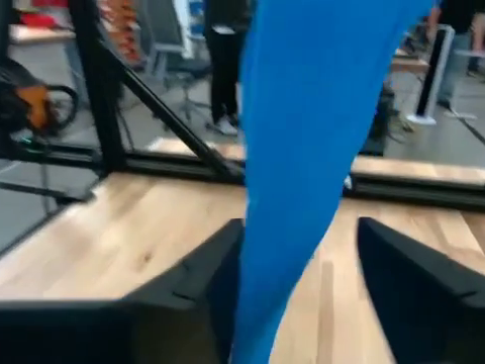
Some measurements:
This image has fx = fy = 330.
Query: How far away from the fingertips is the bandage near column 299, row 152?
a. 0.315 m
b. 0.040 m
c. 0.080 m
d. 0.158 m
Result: b
